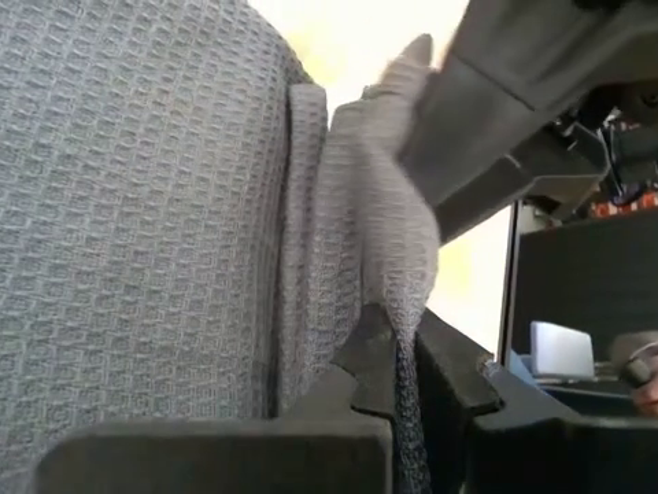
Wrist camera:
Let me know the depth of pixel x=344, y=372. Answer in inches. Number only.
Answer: 2.7
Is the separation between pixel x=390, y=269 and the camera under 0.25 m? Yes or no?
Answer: Yes
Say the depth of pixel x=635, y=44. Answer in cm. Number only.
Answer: 10.2
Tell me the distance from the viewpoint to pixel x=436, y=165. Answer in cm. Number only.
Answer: 12.1
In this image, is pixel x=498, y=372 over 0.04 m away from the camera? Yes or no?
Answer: Yes
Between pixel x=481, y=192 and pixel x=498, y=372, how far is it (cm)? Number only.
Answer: 9.7
